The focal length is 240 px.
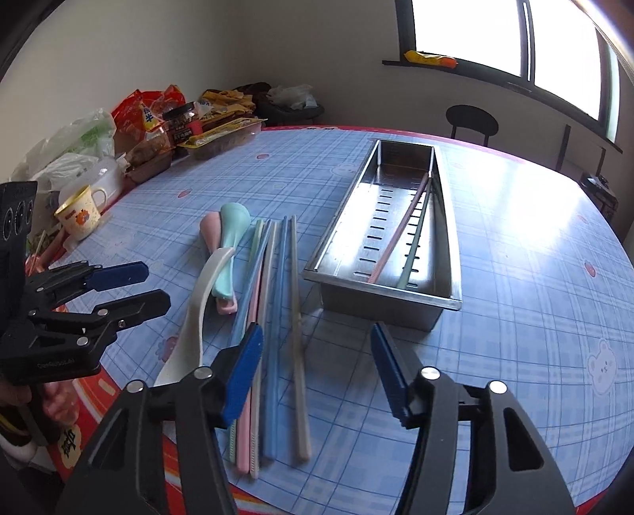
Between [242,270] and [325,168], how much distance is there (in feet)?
0.703

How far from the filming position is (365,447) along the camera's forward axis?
0.346 ft

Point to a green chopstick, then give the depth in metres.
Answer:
[414, 247], 0.210 metres

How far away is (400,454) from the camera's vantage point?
0.099 m

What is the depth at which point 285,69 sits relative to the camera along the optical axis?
101.2 centimetres

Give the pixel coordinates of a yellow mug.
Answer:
(79, 214)

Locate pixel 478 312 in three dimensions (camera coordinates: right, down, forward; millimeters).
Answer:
(125, 38, 155)

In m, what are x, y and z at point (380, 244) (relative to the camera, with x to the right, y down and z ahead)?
(0.060, -0.017, 0.218)

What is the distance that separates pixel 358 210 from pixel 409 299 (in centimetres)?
15.3

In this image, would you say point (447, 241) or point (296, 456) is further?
point (447, 241)

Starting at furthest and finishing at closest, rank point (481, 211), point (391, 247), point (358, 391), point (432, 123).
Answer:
point (432, 123), point (481, 211), point (391, 247), point (358, 391)

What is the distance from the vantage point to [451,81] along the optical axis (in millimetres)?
772

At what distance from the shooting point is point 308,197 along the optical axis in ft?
0.957

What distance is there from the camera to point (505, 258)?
0.188 meters

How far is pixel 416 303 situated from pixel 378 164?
27.8 cm

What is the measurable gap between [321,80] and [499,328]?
1329 mm

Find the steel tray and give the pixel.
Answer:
[447,253]

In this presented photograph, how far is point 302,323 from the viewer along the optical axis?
17.0 cm

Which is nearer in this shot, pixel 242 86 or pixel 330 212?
pixel 330 212

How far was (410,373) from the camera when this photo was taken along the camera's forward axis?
75 millimetres

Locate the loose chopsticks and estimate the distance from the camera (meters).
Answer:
(275, 317), 0.173 meters

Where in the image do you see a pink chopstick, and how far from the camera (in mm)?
[400, 226], 229 mm
